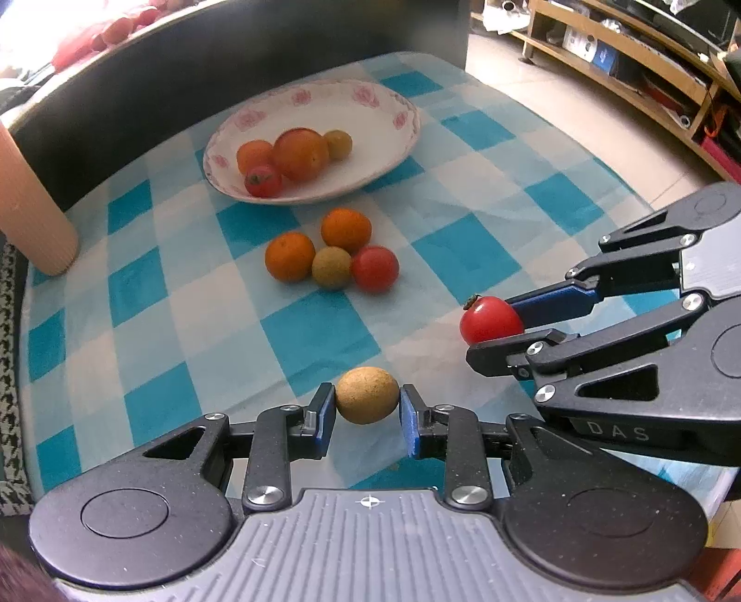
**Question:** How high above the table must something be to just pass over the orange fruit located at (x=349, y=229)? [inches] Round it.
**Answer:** 1in.

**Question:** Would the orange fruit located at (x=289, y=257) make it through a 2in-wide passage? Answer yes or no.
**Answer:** Yes.

